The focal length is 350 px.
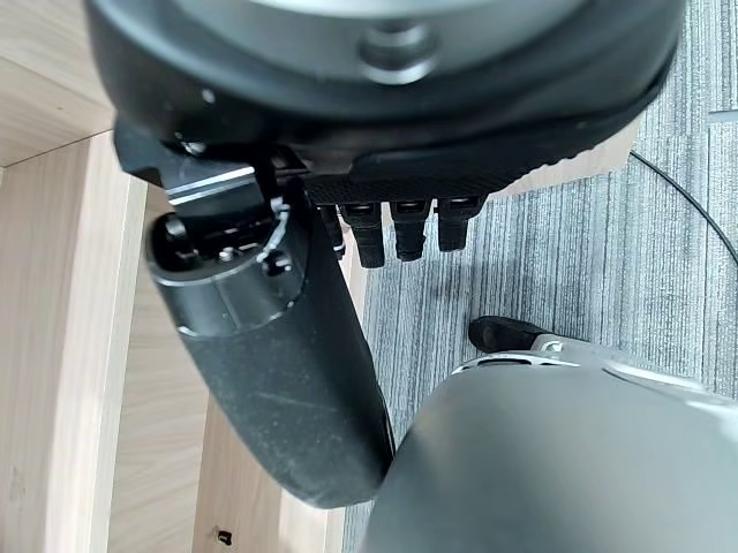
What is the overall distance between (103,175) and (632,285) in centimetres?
69.2

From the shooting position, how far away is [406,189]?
0.08 metres

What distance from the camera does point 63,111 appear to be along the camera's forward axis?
0.30 meters

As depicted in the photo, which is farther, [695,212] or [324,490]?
[695,212]

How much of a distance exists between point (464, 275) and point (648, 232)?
0.28 meters

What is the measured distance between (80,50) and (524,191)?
0.56 metres

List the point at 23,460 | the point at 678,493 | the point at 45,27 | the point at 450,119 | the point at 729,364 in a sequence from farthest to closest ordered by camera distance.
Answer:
the point at 729,364, the point at 23,460, the point at 45,27, the point at 678,493, the point at 450,119

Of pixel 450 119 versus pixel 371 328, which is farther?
pixel 371 328

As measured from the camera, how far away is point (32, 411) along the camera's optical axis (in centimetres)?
36.0

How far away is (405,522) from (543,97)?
0.256 ft

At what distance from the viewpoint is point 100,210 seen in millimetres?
334

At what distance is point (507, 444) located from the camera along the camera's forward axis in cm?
7.8

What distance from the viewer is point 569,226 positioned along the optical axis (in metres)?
0.56

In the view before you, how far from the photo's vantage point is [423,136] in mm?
48

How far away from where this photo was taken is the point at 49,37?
0.22 meters

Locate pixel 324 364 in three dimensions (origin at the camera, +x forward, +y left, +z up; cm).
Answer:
(6.4, 0.8, -1.4)

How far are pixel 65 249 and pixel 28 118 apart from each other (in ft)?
0.40

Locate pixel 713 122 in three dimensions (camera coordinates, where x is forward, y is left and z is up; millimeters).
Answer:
(480, -483, 228)

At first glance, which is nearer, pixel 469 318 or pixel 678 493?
pixel 678 493

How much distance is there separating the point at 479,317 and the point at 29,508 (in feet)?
2.02

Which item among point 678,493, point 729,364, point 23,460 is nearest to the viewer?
point 678,493

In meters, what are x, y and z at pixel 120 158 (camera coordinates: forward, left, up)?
(0.052, 0.037, 0.019)

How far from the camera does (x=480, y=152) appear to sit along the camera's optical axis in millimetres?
54
